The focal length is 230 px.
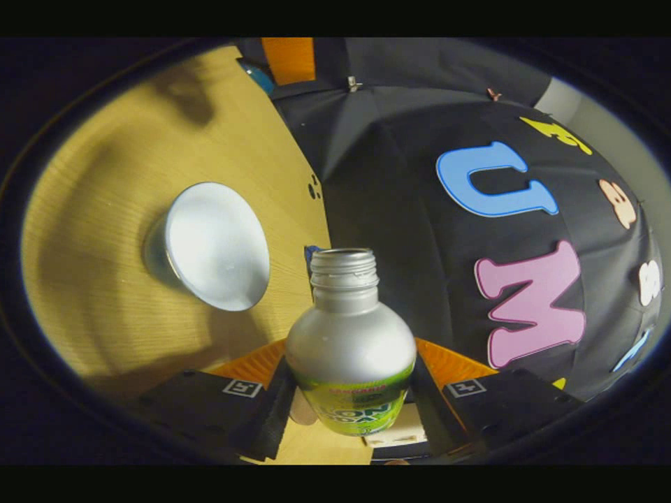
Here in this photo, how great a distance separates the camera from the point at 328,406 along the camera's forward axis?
3.57 inches

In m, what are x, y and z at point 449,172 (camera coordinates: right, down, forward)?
(0.285, -0.234, 0.480)

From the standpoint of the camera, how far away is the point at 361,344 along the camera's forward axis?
3.29 inches

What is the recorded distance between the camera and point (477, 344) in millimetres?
395

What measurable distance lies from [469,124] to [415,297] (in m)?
0.55

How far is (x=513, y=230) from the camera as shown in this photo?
1.384 feet

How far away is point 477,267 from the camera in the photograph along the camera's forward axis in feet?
1.44

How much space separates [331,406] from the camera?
0.291 ft

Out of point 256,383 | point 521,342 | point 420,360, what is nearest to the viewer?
point 256,383

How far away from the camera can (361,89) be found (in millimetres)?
464

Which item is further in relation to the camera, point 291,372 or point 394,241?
point 394,241

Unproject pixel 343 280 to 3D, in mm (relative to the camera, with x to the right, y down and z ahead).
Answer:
(3, 13, 89)

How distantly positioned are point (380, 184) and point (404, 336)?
0.54m

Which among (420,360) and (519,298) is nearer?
(420,360)

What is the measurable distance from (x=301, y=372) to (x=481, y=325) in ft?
1.60

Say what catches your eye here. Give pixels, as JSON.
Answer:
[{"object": "silver water bottle", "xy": [351, 335]}]

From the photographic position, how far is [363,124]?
1.717ft

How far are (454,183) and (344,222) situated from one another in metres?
0.32
